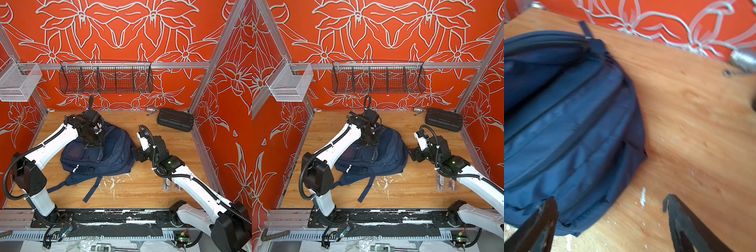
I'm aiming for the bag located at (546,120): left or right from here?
Left.
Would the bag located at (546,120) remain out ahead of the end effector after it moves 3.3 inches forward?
Yep.
